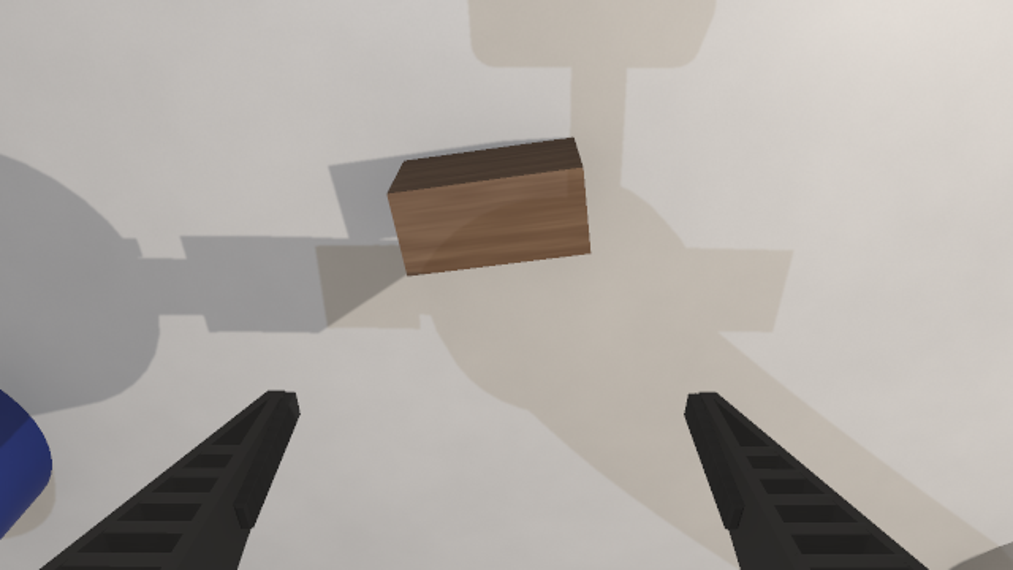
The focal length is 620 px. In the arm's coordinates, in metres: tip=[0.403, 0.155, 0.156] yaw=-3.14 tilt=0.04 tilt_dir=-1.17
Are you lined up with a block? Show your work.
Block: at (491, 208)
Going straight down, the gripper lands at: (501, 225)
Error right in the image ≈ -0.002 m
Error up in the image ≈ 0.018 m
Image right, in the arm's axes = (cos(yaw), sin(yaw)) = (cos(-3.14), sin(-3.14)) = (-1.000, -0.002)
Image up, in the arm's axes = (-sin(yaw), cos(yaw)) = (0.002, -1.000)
Move = error right × image right + error up × image up = -0.002 × (-1.000, -0.002) + 0.018 × (0.002, -1.000) = (0.002, -0.018) m
New position = tip + move = (0.403, 0.155) + (0.002, -0.018) = (0.405, 0.137) m
Length of the move = √(0.002² + (-0.018)²) = 0.018 m
Lined up (within 0.02 m)? 0.018 < 0.02, so yes
